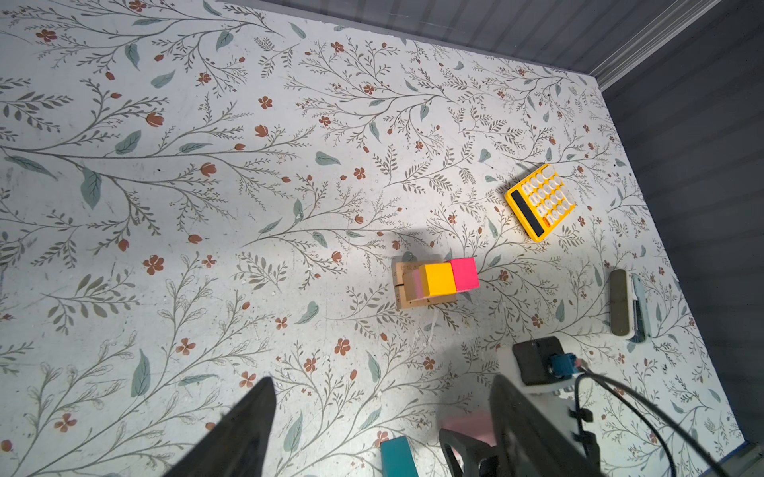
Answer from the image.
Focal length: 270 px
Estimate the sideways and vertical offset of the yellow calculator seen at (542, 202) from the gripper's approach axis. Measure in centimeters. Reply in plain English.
The alignment correction needed for the yellow calculator seen at (542, 202) in the gripper's frame is 26.2 cm to the right and 5.6 cm down.
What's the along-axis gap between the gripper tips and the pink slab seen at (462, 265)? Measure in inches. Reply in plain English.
Only counting the approach direction, the pink slab seen at (462, 265) is forward of the fingertip plane by 6.9 in.
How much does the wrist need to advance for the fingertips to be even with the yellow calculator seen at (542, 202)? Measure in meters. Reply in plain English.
The axial distance from the jaws to the yellow calculator seen at (542, 202) is 0.344 m.
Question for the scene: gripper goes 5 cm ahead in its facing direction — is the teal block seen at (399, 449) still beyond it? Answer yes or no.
Yes
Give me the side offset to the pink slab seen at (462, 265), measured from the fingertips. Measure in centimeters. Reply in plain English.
Lining my fingers up with the pink slab seen at (462, 265) takes a sideways move of 8.7 cm to the right.
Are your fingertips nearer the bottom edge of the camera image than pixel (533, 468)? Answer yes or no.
No.
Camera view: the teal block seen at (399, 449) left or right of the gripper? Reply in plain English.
Horizontally, the teal block seen at (399, 449) is offset from the gripper to the right.
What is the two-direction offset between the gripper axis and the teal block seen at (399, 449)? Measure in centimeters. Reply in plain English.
The alignment correction needed for the teal block seen at (399, 449) in the gripper's frame is 1.9 cm to the right and 21.6 cm down.
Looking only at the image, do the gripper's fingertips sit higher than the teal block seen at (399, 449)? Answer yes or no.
Yes.
